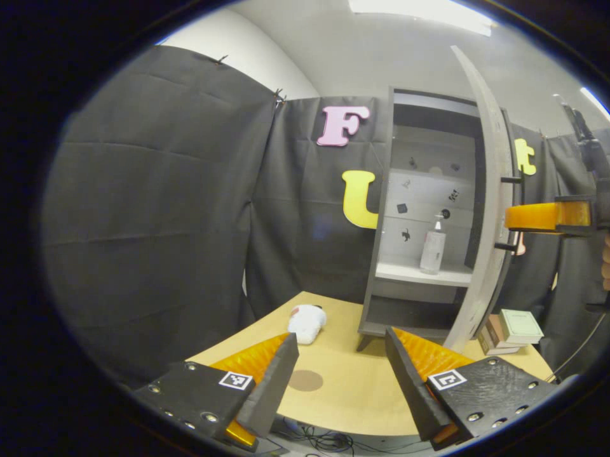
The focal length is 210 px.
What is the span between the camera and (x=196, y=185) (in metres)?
0.887

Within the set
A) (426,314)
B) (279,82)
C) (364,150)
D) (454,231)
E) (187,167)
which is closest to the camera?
(426,314)

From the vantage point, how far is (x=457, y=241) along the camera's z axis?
657mm

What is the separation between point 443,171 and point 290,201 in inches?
31.26

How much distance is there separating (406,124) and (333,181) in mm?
501

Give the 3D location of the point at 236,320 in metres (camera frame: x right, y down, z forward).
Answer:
(-0.447, 0.623, 1.082)

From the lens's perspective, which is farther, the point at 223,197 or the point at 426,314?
the point at 223,197

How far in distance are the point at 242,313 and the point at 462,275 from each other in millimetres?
1200

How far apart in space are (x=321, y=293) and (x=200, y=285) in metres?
0.665

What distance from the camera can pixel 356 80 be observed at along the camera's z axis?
74.89 inches

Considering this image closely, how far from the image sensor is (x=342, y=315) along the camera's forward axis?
0.847m

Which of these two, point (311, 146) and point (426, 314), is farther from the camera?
point (311, 146)

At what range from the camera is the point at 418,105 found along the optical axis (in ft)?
1.496

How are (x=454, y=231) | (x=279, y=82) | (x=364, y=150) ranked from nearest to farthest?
(x=454, y=231) < (x=364, y=150) < (x=279, y=82)

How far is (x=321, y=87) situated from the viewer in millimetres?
2237

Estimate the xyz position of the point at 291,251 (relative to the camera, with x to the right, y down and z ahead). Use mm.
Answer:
(-79, 146, 1129)

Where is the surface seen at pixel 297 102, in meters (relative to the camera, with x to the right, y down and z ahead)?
(-0.101, -0.984, 1.157)

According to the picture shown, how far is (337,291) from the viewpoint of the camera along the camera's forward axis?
104.6 centimetres

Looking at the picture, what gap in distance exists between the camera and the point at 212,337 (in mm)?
936

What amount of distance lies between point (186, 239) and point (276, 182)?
60.8 centimetres

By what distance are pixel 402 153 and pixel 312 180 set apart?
509mm

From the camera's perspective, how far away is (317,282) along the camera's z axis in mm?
1087

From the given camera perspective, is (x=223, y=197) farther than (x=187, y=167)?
Yes
